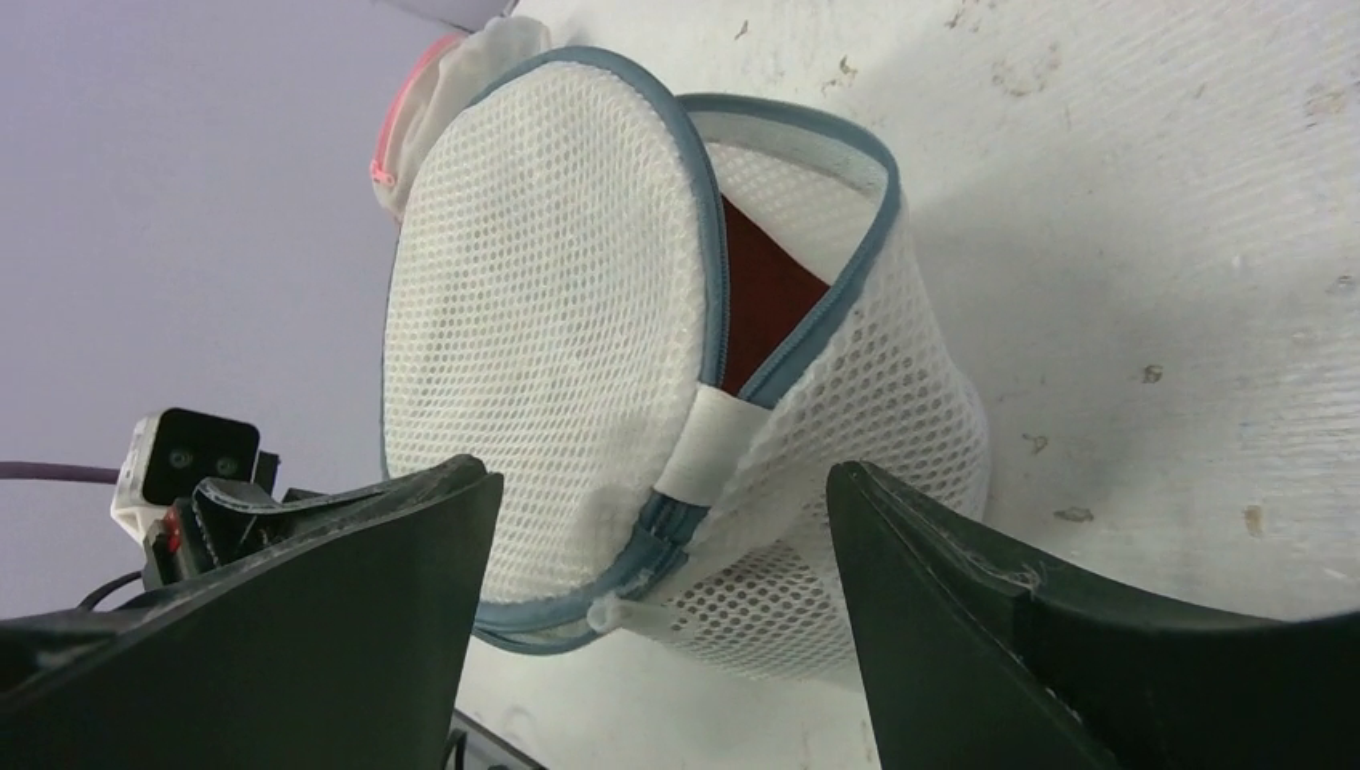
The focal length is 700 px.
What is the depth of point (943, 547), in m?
0.092
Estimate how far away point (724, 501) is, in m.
0.148
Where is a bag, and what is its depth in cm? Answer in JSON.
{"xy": [663, 340], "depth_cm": 15.3}
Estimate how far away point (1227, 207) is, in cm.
17.9
